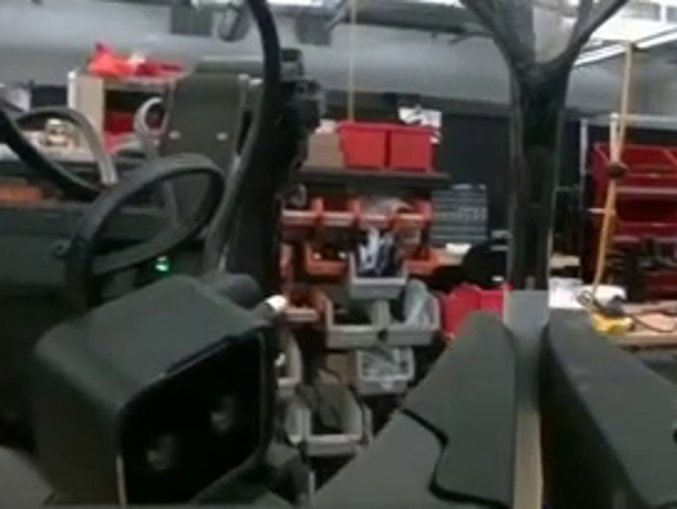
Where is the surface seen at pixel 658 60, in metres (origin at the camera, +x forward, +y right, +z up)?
(4.931, 2.100, 1.266)

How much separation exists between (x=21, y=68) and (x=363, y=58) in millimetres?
2118

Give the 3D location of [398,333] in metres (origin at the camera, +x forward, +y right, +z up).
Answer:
(2.115, 0.164, -0.207)

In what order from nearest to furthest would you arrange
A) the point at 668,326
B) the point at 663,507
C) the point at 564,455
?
1. the point at 663,507
2. the point at 564,455
3. the point at 668,326

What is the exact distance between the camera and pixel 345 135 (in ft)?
7.149

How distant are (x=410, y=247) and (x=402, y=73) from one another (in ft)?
10.078

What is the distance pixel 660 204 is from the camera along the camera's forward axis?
3.935 metres

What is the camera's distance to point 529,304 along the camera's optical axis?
10.0cm

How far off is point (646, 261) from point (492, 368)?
3227 millimetres

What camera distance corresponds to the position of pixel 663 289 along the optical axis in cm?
301.9

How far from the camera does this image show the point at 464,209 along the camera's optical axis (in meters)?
4.761

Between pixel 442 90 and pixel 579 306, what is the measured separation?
2952 millimetres

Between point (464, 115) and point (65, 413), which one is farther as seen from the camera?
point (464, 115)

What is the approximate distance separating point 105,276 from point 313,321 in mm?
1875

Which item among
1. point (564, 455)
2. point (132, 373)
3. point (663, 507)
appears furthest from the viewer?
point (132, 373)

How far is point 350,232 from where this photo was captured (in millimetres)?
2144

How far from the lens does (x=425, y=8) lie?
4974mm

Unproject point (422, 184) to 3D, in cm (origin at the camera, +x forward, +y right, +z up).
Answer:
(218.0, 23.8, 19.3)

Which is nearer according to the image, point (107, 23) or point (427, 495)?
point (427, 495)

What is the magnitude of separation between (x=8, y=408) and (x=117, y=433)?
77 millimetres

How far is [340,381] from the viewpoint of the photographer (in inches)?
84.41

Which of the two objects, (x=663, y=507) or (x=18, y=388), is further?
(x=18, y=388)

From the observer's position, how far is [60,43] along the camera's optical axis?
5.142 meters
